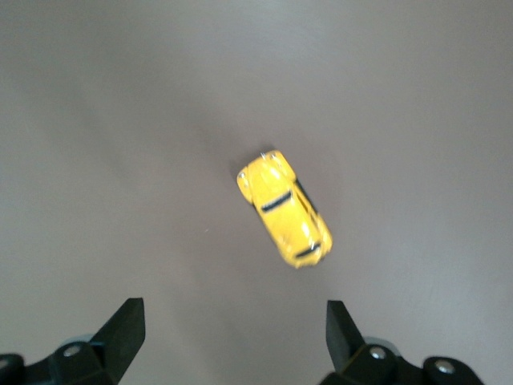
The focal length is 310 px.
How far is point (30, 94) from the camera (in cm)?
28.1
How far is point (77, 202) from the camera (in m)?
0.296
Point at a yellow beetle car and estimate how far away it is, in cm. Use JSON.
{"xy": [284, 211], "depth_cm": 25.1}
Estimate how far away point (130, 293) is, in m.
0.309
